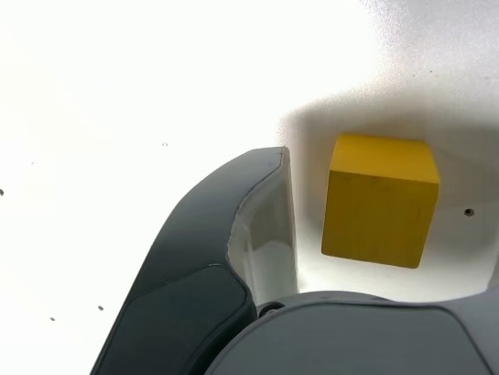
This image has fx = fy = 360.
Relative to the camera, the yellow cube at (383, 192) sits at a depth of 131 mm.
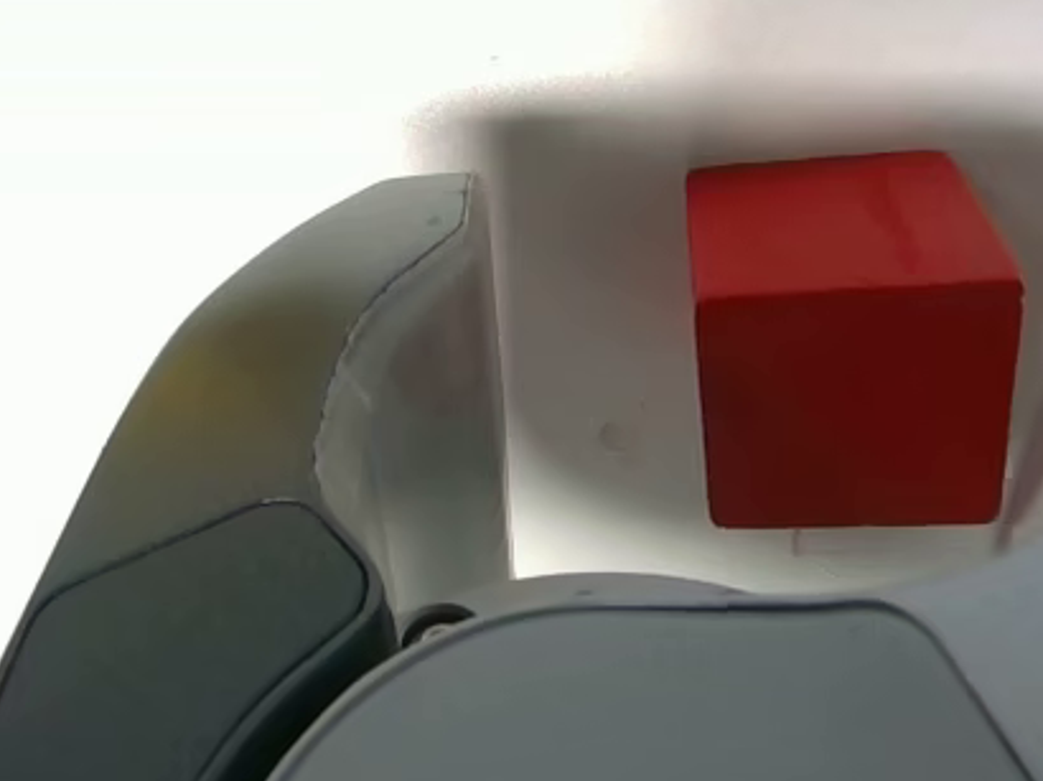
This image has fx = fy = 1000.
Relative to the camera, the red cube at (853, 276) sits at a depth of 118 mm.
